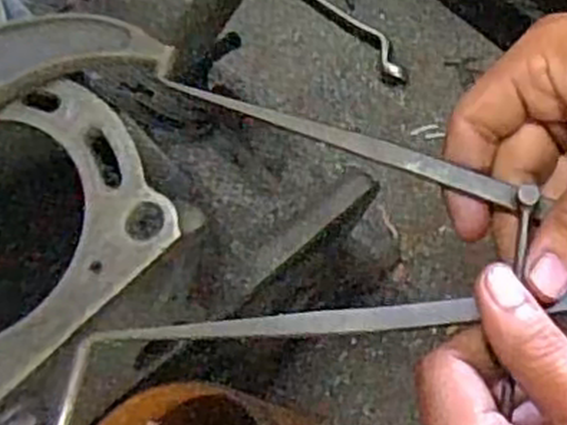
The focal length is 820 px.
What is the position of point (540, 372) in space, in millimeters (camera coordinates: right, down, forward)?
(76, 47, 236)

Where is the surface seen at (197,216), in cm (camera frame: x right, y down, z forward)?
(-3.1, 0.1, 31.6)

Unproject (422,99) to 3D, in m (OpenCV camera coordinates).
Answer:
(0.104, -0.084, 0.596)

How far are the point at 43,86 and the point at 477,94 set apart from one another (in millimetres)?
170

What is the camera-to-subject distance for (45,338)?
30.4 centimetres

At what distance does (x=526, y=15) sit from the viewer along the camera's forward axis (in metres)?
0.53

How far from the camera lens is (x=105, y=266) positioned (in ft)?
1.01

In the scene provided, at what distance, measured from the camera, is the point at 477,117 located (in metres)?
0.28

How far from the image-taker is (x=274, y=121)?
11.95 inches

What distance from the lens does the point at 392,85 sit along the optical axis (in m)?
0.61

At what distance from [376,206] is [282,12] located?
181 mm

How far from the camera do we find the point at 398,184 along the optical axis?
575 mm

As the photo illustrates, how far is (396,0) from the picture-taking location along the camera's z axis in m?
0.62

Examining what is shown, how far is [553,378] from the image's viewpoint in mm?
233

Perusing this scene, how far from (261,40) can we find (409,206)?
0.590ft
